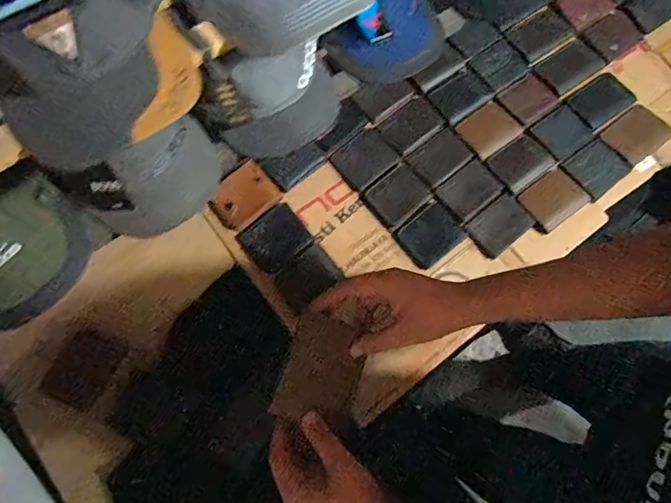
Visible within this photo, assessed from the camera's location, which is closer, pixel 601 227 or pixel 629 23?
pixel 601 227

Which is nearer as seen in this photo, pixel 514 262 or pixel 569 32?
pixel 514 262

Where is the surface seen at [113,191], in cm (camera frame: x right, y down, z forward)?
(-27.5, -7.5, 56.6)

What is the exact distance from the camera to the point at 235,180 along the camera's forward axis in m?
0.82

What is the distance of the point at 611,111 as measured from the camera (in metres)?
0.90

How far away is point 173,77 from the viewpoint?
0.41 metres

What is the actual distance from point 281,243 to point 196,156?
0.834 ft

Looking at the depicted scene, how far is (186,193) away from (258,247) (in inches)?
8.73

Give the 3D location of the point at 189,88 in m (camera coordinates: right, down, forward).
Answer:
(-0.136, -0.152, 0.417)

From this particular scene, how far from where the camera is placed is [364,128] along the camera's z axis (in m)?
0.90

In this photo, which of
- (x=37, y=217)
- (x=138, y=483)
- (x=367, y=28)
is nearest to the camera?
(x=37, y=217)

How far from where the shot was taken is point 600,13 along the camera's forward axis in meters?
0.93

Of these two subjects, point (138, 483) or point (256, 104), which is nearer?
point (256, 104)

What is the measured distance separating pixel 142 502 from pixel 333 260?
51.7 cm

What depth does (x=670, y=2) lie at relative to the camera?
0.95 meters

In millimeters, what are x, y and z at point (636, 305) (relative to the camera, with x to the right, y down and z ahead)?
(534, 96, 770)

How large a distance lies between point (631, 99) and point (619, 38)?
15.4 cm

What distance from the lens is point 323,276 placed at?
32.11 inches

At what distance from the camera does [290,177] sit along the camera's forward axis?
85.8cm

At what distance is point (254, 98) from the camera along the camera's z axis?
58.6cm

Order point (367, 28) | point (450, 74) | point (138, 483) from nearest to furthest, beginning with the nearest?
point (367, 28), point (138, 483), point (450, 74)

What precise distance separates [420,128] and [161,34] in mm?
571
